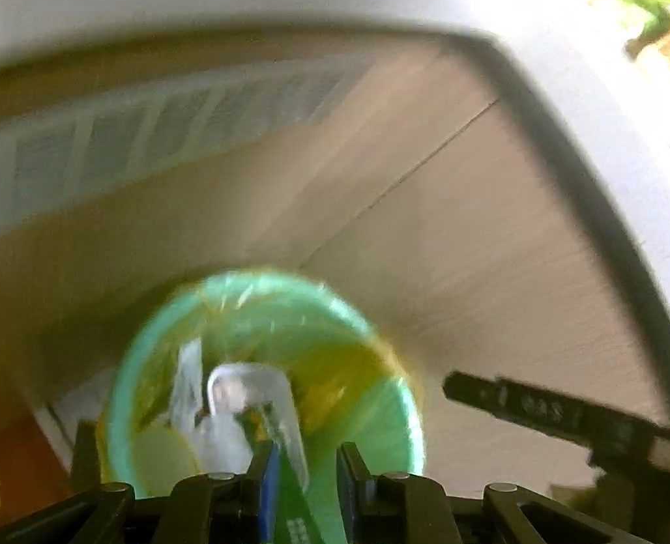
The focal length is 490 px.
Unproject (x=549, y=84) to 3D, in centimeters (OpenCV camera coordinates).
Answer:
(15.2, -13.7, 30.3)

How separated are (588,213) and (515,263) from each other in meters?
0.08

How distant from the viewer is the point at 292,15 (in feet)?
0.58

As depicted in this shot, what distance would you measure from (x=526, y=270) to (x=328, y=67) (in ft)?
0.77

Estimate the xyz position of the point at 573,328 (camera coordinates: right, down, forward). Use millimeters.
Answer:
(206, 42, 381)

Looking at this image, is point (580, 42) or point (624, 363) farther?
point (624, 363)

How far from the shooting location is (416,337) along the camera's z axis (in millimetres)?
491

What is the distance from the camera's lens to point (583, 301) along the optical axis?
36.7 centimetres

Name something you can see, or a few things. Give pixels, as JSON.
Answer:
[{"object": "clear plastic container", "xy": [238, 396]}]

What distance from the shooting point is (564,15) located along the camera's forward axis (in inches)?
10.85

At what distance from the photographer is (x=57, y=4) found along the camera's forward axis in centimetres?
9.9

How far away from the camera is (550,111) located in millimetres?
314

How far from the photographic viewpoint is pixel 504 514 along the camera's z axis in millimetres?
77

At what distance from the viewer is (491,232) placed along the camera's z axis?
39.9 centimetres

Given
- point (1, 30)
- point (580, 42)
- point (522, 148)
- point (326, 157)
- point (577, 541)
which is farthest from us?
point (326, 157)

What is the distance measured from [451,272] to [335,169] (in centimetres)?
14.3

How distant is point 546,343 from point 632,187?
0.17 m

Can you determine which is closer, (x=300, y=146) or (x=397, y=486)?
(x=397, y=486)
